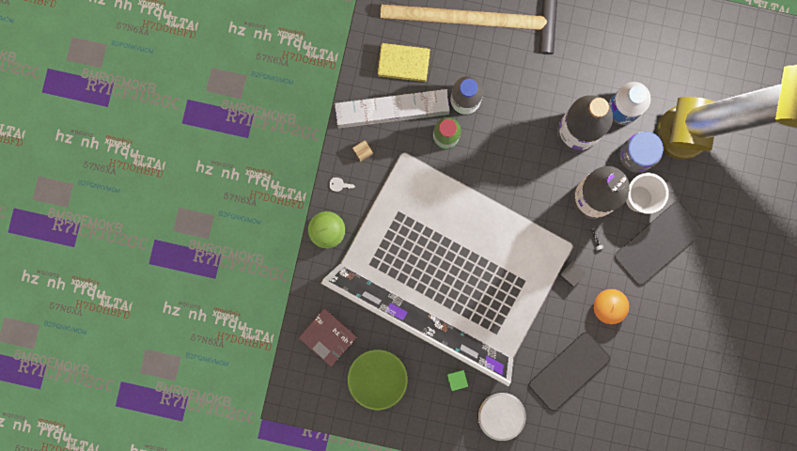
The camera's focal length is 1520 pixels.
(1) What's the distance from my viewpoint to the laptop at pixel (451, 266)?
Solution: That's 2.75 m.
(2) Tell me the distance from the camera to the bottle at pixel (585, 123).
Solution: Looks like 2.55 m.
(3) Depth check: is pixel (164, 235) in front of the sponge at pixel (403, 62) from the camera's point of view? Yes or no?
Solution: no
